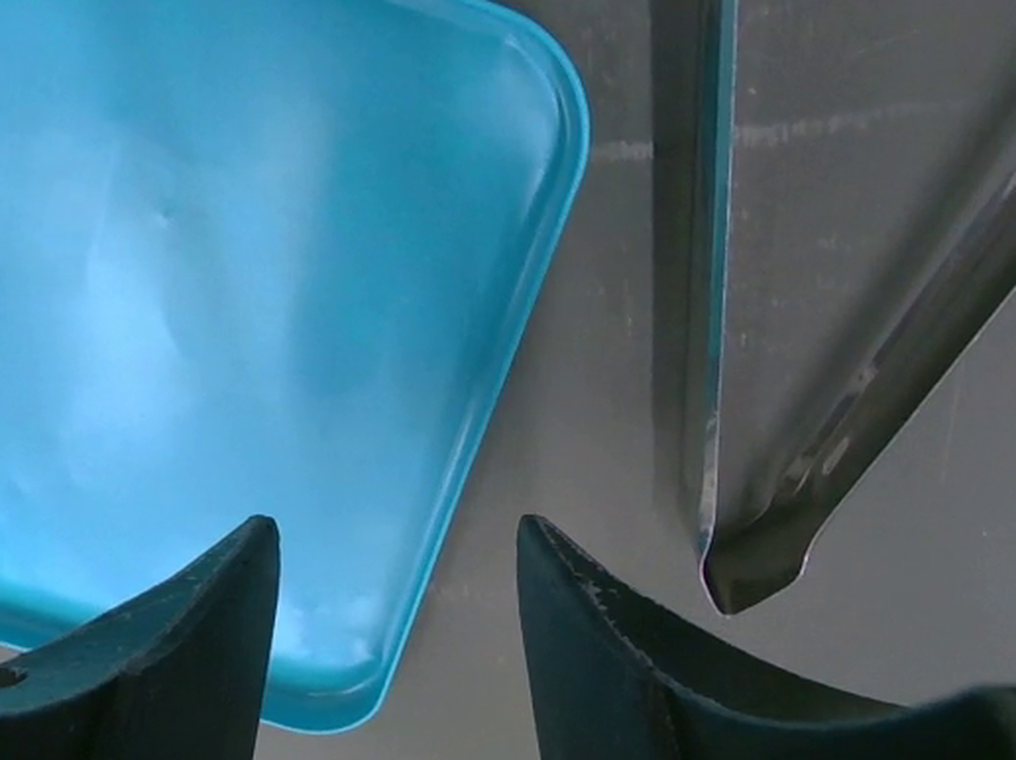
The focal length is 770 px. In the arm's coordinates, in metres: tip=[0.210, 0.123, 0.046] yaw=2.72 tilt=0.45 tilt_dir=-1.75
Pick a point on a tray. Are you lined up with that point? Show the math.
Tray: pixel (173, 234)
Going straight down, the gripper lands at: (417, 449)
Error right in the picture ≈ -0.053 m
Error up in the picture ≈ 0.049 m
Picture right, in the arm's axes = (cos(yaw), sin(yaw)) = (cos(2.72), sin(2.72)) = (-0.912, 0.409)
Picture up, in the arm's axes = (-sin(yaw), cos(yaw)) = (-0.409, -0.912)
Move = error right * picture right + error up * picture up = -0.053 * (-0.912, 0.409) + 0.049 * (-0.409, -0.912) = (0.028, -0.066) m
New position = tip + move = (0.210, 0.123) + (0.028, -0.066) = (0.238, 0.057) m
Length of the move = sqrt(0.028^2 + (-0.066)^2) = 0.072 m
Lined up (within 0.02 m)? 0.072 >= 0.02, so no
